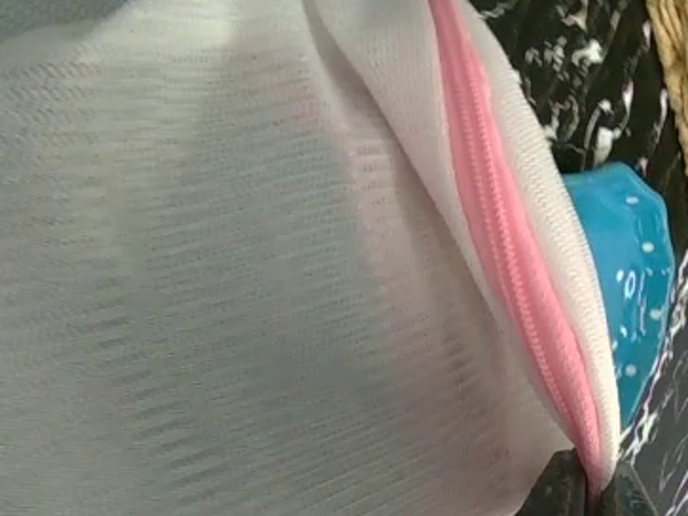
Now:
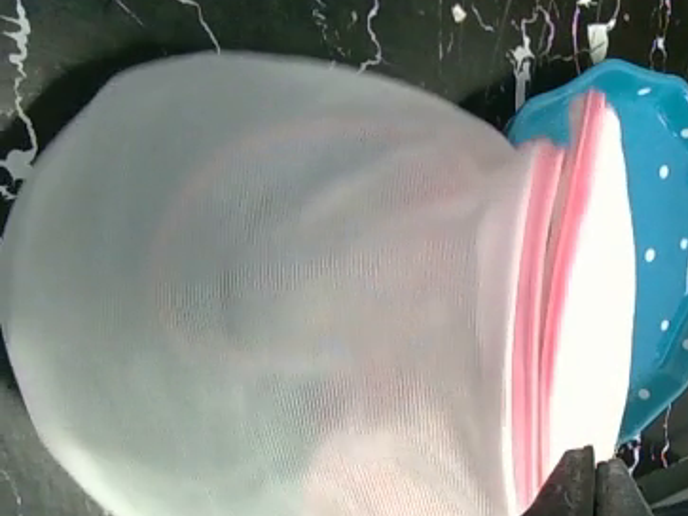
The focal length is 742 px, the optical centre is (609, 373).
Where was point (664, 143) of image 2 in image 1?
[628, 250]
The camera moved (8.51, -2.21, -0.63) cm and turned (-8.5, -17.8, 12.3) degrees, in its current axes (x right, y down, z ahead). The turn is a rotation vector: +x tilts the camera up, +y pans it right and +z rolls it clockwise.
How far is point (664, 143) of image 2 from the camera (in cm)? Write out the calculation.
Same point in image 1: (628, 250)
Lens distortion: small
Without the rotation = (628, 250) rotated by (8.5, 17.8, -12.3) degrees = (830, 96)
Disparity in x = 830 - 664 = 166 px
Pixels from centre = 830 - 609 = 221 px
Depth = (focal length * move right - pixels from centre * move ahead) / disparity = (742 * 8.51 - 221 * (-0.63)) / 166 = (6314.42 - (-139.23)) / 166 = 6453.65 / 166 = 38.9 cm
